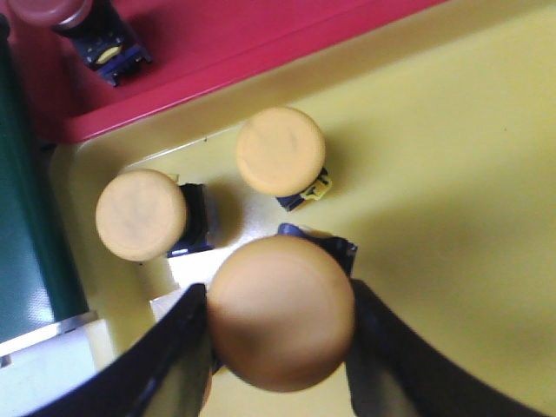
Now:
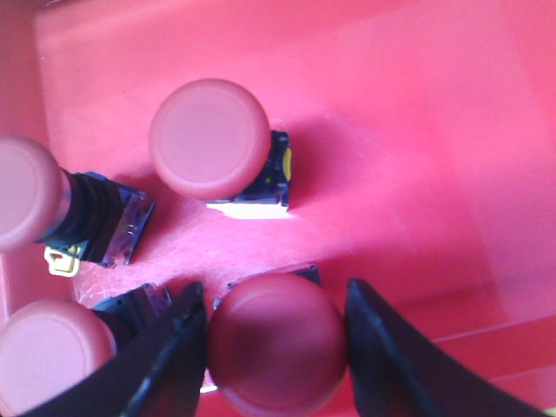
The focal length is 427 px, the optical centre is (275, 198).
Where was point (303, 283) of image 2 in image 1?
moved
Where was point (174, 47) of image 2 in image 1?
out of view
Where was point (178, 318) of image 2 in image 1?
on the gripper
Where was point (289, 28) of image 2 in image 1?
out of view
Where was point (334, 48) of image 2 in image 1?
out of view
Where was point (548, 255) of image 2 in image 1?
out of view
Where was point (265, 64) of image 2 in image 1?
out of view
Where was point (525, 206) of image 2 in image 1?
out of view
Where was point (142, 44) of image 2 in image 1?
out of view
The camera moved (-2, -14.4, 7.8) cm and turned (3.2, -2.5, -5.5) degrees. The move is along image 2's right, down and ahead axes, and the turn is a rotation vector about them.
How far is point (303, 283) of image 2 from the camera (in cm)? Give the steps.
Match in image 1: it moved, so can't triangulate
Depth ≈ 10.5 cm
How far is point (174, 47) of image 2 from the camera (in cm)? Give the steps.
Match in image 1: out of view, so can't triangulate
Depth ≈ 22.8 cm
